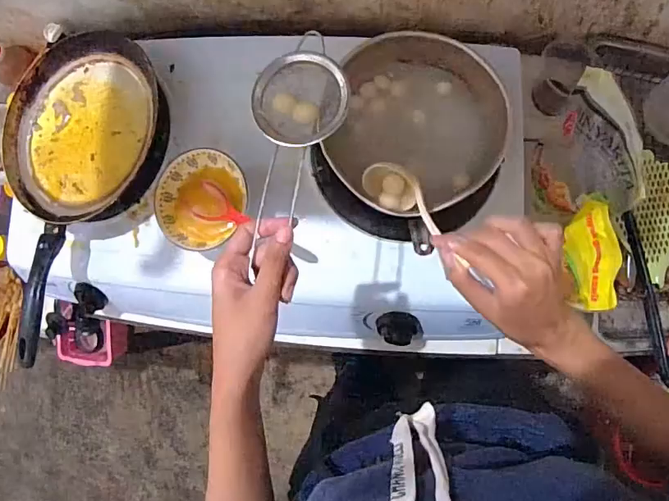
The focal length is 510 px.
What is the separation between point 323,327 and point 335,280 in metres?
0.069

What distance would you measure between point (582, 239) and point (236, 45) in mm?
522

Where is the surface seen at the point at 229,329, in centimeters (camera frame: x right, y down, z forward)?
(-7.3, 5.5, 34.4)

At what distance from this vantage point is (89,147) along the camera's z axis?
606mm

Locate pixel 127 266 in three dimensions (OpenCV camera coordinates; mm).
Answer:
(-271, 26, 623)

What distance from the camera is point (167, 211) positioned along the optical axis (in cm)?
56.3

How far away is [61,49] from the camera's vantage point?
0.607 metres

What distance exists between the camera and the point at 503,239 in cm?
33.9

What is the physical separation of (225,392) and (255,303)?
0.230 feet

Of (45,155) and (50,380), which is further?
(50,380)

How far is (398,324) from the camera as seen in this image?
596mm

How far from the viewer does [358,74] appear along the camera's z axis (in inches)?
22.22

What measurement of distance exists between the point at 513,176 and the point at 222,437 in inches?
17.14

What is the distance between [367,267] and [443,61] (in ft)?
0.849

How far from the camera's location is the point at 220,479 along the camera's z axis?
34.8 cm

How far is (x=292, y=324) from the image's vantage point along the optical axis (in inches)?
24.35

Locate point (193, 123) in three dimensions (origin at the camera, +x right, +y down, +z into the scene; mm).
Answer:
(-186, -162, 626)

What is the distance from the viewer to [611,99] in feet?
1.392

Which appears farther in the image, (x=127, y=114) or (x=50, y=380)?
(x=50, y=380)

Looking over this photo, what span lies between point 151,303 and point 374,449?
0.405 m
